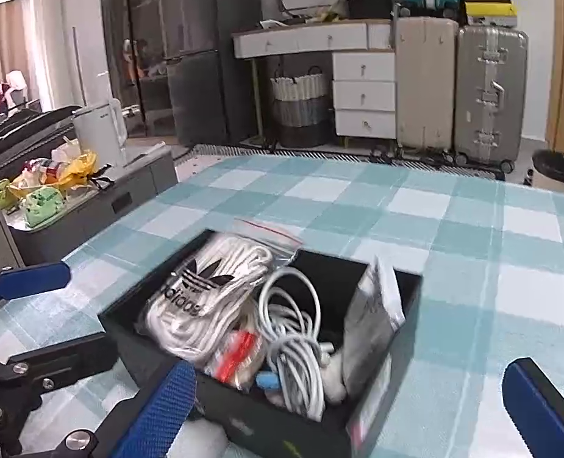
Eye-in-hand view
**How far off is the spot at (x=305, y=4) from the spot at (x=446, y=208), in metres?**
2.174 metres

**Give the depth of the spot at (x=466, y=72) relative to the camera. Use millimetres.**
1501 millimetres

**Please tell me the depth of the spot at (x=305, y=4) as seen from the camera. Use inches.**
82.2 inches

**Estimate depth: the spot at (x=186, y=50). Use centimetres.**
224.7 centimetres

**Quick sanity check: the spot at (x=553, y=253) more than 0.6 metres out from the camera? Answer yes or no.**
no

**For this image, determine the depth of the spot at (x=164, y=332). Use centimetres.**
21.4 centimetres

